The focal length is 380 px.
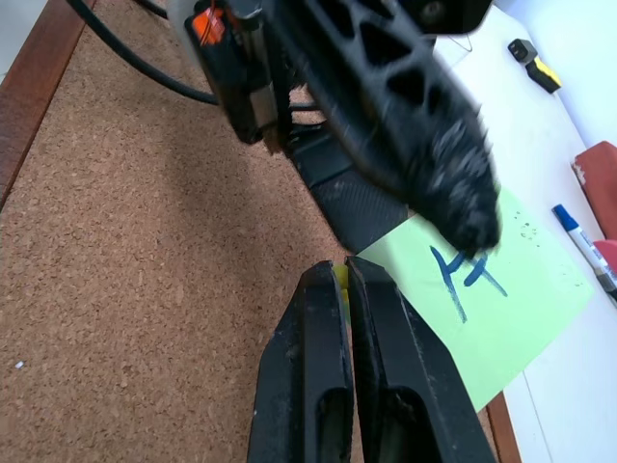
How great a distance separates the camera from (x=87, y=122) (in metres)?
0.172

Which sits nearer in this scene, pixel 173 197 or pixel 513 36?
pixel 173 197

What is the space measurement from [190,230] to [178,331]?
4.7cm

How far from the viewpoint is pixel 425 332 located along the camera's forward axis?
7.0 cm

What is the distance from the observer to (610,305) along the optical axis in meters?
0.415

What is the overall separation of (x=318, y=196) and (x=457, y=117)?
58mm

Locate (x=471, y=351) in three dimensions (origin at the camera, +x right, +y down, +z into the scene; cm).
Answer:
(4.9, 3.4, 10.9)

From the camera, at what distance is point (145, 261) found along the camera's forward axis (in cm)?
15.6

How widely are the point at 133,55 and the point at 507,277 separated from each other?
0.674 ft

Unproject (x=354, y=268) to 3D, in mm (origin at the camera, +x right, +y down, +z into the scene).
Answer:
(11, 8, 86)

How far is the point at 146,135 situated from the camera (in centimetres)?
18.5

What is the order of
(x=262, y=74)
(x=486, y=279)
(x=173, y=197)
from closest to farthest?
(x=262, y=74) → (x=486, y=279) → (x=173, y=197)

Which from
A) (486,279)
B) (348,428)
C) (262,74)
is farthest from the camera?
(486,279)

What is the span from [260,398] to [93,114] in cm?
17.0

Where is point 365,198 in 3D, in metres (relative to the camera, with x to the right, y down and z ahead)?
(0.019, -0.011, 0.118)

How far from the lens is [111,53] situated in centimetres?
19.9

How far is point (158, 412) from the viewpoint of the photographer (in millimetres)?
134

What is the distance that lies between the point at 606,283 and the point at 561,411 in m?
0.204

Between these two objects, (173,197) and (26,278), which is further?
(173,197)

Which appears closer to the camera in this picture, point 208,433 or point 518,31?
point 208,433

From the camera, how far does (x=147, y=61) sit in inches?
8.21

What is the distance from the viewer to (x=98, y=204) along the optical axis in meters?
0.157

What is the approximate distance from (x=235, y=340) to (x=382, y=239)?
0.082 metres
